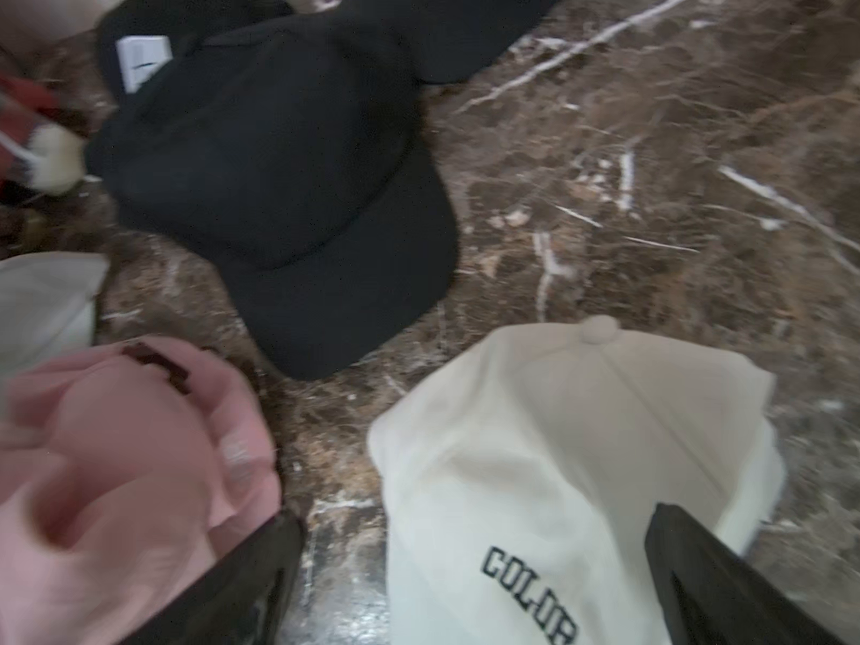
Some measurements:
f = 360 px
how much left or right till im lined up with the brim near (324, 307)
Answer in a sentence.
The sideways correction needed to align the end effector with the brim near (324, 307) is 4.1 inches to the left.
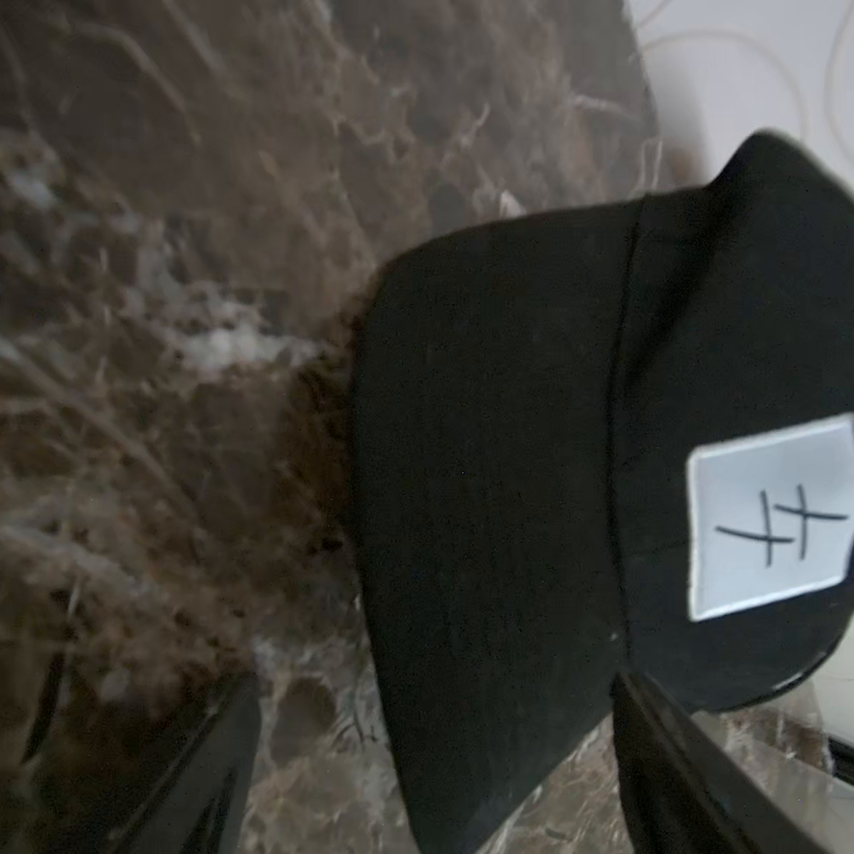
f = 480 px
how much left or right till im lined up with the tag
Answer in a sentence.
The sideways correction needed to align the end effector with the tag is 3.7 inches to the right.
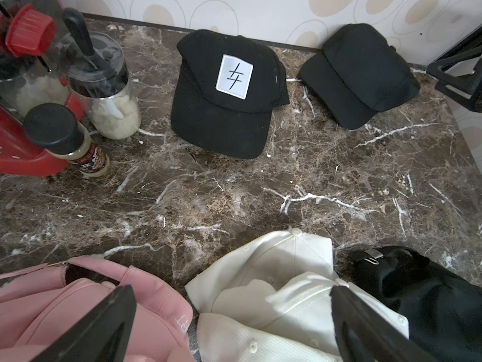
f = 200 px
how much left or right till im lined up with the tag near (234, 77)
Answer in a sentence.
The sideways correction needed to align the end effector with the tag near (234, 77) is 0.2 inches to the right.
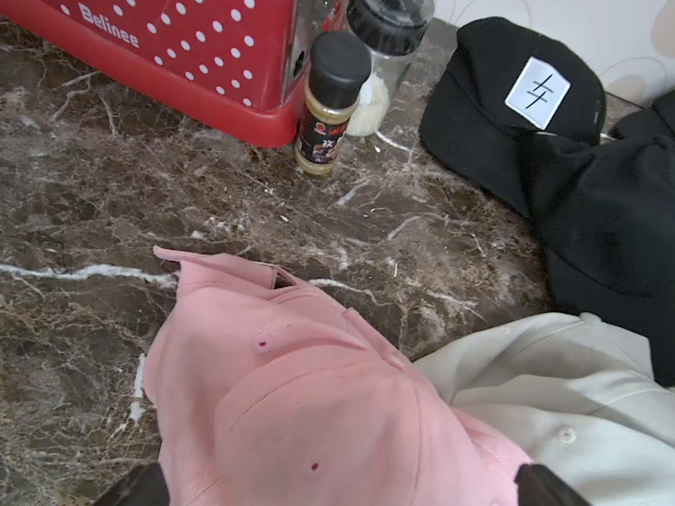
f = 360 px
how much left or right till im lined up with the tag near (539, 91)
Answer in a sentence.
The sideways correction needed to align the end effector with the tag near (539, 91) is 7.8 inches to the right.
